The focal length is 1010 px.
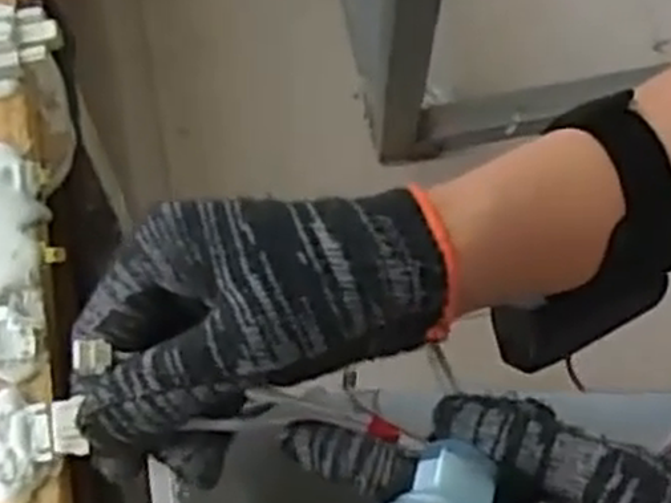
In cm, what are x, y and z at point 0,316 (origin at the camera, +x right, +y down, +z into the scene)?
(-10.7, 2.1, 32.2)

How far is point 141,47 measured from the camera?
47.23 inches

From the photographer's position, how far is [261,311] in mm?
295

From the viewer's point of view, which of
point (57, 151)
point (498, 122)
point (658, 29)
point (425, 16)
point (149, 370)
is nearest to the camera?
point (149, 370)

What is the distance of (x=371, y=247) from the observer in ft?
1.015

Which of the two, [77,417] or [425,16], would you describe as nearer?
[77,417]

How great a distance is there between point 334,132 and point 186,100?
182 millimetres

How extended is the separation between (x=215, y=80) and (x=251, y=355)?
3.175 feet

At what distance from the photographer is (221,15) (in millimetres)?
1211

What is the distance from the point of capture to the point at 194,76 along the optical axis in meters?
1.221

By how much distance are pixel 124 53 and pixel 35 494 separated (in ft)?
3.117

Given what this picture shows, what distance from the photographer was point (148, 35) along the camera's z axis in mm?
1200

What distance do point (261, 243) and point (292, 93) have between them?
959mm

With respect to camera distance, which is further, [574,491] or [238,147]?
[238,147]

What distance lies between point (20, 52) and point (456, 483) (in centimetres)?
20.4

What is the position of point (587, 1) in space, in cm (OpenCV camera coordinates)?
(29.7, -29.0, 125.1)

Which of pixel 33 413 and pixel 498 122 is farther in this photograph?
pixel 498 122

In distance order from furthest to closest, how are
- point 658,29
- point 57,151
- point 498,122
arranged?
point 658,29 → point 498,122 → point 57,151

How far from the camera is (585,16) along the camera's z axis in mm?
1258

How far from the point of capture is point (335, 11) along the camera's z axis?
1.217 meters

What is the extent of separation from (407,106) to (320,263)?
66.6 cm

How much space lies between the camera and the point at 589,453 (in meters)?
0.320

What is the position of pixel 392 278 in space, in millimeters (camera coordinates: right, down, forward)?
(17, 8, 308)
